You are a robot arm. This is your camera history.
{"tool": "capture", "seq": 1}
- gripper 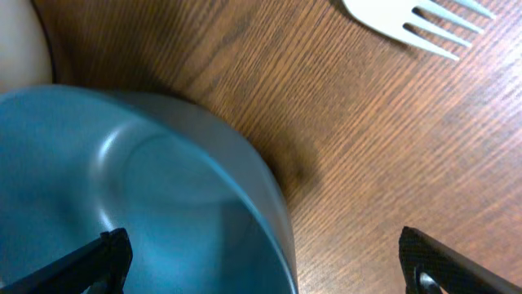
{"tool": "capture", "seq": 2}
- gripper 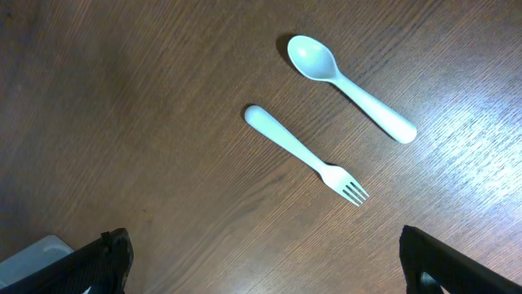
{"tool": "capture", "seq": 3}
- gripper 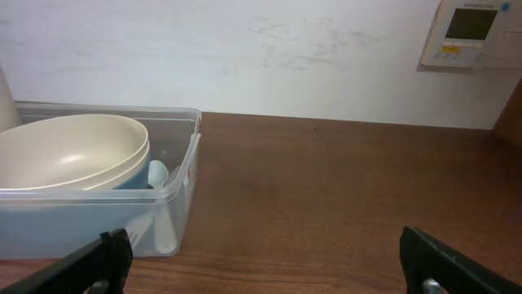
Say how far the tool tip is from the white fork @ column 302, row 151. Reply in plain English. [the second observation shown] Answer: Looks like 20.2 cm.
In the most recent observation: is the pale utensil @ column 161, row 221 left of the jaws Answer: Yep
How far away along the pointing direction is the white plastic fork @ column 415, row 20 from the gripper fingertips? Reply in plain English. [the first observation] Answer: I'd say 4.7 cm.
